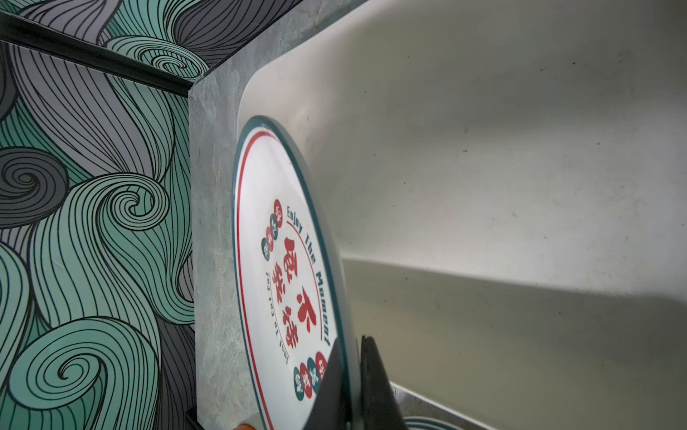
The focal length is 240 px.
The camera is separated from pixel x=134, y=391 by 0.516 m.
The camera is separated from pixel x=631, y=32 by 0.146 m.
The camera is separated from pixel x=131, y=77 by 0.507 m.
The camera is separated from pixel x=92, y=310 by 0.470 m.
The camera is separated from pixel x=202, y=388 by 0.538 m.
The camera is separated from pixel x=633, y=114 by 0.145 m.
